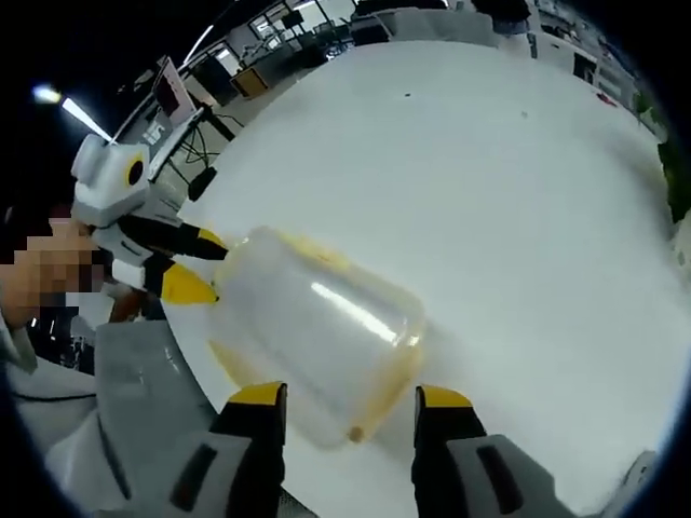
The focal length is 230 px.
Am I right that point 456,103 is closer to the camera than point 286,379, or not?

No

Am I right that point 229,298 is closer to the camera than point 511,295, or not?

No

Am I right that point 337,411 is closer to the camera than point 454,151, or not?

Yes

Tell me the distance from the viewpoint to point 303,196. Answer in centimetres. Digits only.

28.9

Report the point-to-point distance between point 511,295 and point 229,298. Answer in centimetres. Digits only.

31.8

